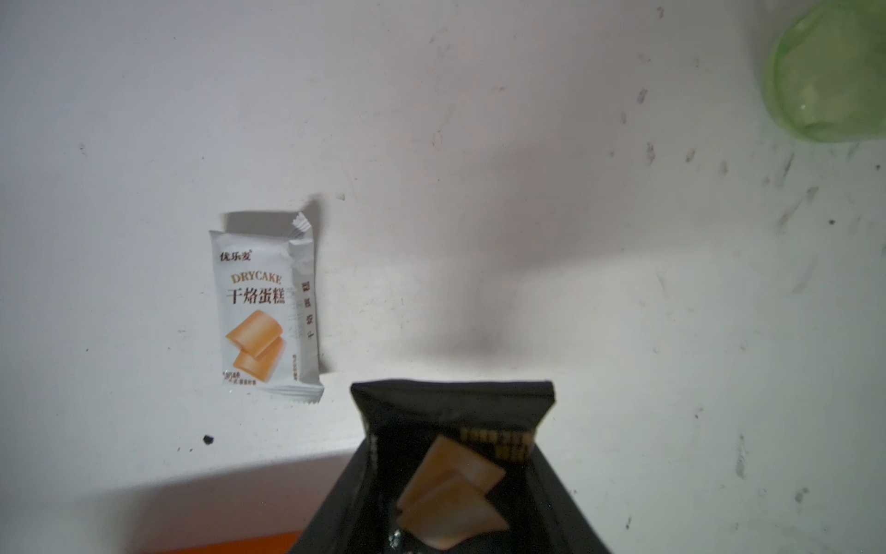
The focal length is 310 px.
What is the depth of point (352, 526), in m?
0.06
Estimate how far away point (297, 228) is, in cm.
15.2
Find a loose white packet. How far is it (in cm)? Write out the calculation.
Location: (266, 308)
Edges: (218, 311), (315, 304)
Span in the image = √((315 − 218)² + (311 − 304)²) = 97 px
Real span ≈ 4.7 cm
Depth = focal length × real span ÷ span in the image = 310 × 4.7 ÷ 97 = 15.0 cm
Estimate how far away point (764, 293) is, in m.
0.15
